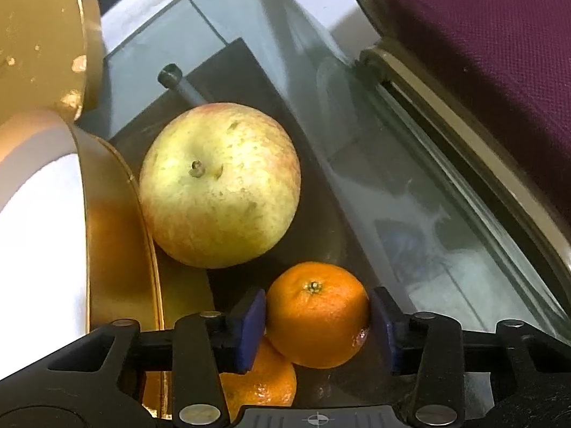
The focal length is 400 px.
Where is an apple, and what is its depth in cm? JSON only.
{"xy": [219, 175], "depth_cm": 15.7}
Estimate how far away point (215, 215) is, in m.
0.16
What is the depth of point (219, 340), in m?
0.10
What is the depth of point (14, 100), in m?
0.28
